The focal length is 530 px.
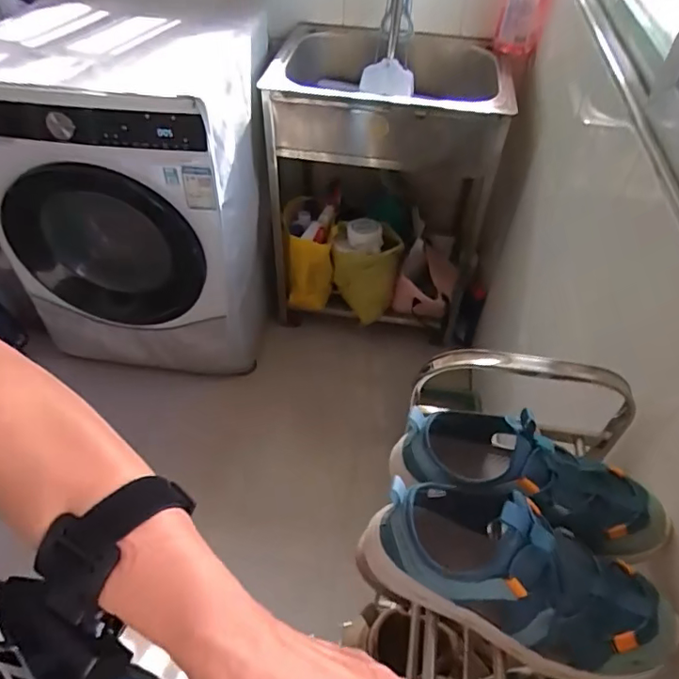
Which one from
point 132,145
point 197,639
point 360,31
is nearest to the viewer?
point 197,639

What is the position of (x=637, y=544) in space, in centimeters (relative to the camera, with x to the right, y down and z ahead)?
(26.2, 18.0, 46.4)

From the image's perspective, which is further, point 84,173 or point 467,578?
point 84,173

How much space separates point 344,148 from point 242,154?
288 mm

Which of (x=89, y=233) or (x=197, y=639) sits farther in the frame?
(x=89, y=233)

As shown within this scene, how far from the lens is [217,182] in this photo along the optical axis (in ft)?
3.757

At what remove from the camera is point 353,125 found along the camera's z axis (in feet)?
4.129

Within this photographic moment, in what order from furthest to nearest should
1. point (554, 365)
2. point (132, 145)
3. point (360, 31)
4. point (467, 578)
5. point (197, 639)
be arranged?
point (360, 31)
point (132, 145)
point (554, 365)
point (467, 578)
point (197, 639)

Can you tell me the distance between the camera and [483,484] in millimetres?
464

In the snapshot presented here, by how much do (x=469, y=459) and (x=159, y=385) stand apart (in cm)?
124.7

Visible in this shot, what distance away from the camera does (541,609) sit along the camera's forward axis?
0.417 meters

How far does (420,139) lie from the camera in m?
1.229

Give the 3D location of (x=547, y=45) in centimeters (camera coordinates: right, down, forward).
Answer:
(49.6, -70.0, 123.5)

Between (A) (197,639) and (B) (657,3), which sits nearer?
(A) (197,639)

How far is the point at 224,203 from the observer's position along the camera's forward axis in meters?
1.211

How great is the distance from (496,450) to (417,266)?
3.689ft

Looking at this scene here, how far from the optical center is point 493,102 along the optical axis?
43.84 inches

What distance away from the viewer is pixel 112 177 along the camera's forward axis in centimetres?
112.9

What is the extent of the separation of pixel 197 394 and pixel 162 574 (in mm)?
1413

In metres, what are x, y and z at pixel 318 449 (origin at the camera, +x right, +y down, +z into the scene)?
(-0.062, 0.322, 1.569)

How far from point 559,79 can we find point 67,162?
1.159 meters

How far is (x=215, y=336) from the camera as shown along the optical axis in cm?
147.3

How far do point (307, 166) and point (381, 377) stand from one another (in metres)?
0.665
